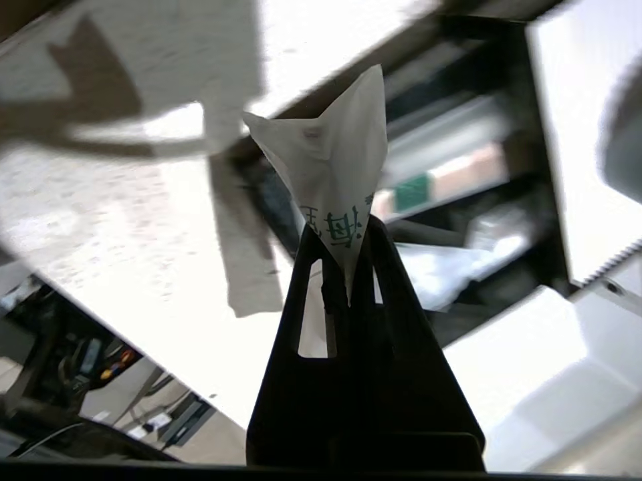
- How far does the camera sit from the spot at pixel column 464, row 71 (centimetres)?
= 26.3
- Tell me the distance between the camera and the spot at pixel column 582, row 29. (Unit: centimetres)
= 23.7
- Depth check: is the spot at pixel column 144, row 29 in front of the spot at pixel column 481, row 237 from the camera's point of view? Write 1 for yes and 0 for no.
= 1
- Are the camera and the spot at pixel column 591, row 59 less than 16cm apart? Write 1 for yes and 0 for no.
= 0
